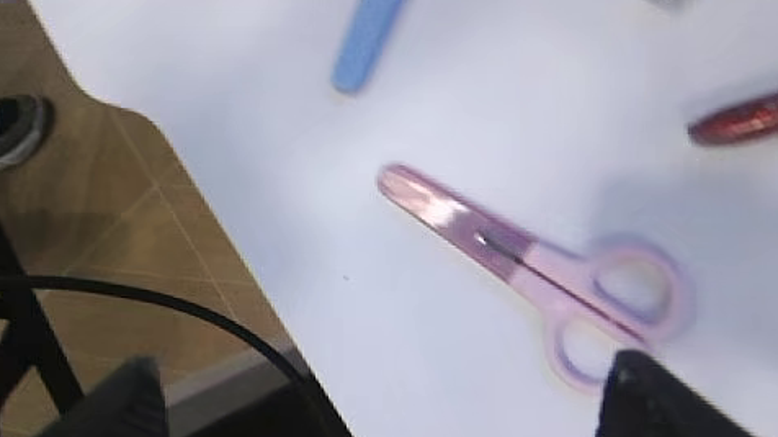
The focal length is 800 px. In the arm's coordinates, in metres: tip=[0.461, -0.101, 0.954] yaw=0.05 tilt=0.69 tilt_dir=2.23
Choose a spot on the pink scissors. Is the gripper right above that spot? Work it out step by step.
Pink scissors: pixel (546, 275)
Spot straight below the gripper: (579, 335)
Gap right in the picture ≈ -0.011 m
Gap up in the picture ≈ 0.021 m
Picture right, in the arm's axes = (cos(yaw), sin(yaw)) = (cos(0.05), sin(0.05)) = (0.999, 0.050)
Picture up, in the arm's axes = (-sin(yaw), cos(yaw)) = (-0.050, 0.999)
Move = gap right × picture right + gap up × picture up = -0.011 × (0.999, 0.050) + 0.021 × (-0.050, 0.999) = (-0.012, 0.020) m
New position = tip + move = (0.461, -0.101) + (-0.012, 0.020) = (0.449, -0.081) m
Distance to move = √((-0.012)² + 0.020²) = 0.023 m
Lined up (within 0.02 m)? 0.023 ≥ 0.02, so no
